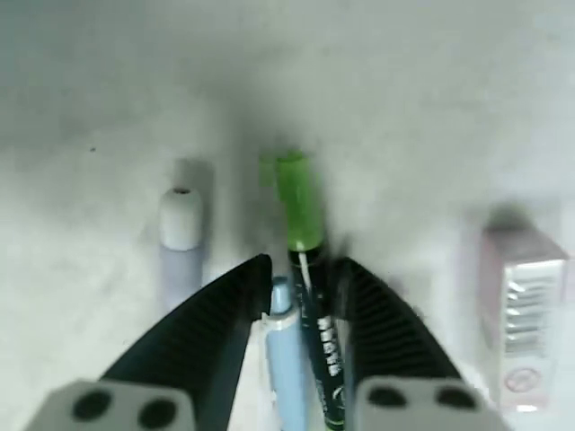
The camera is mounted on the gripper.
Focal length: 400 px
Can you tell how far the white-capped pen seen at (181,225) is from the camera in centimeters?
Approx. 11 cm.

Would you say the small pink-and-white pack seen at (521,305) lies more than 16 cm from where the camera is? Write 1 for yes and 0 for no.
0

Give me the range from the camera to pixel (39,239). Give it in centimeters.
Approx. 12 cm.

I'd like the distance from the camera to pixel (97,128). Give it in centimeters.
Approx. 11 cm.

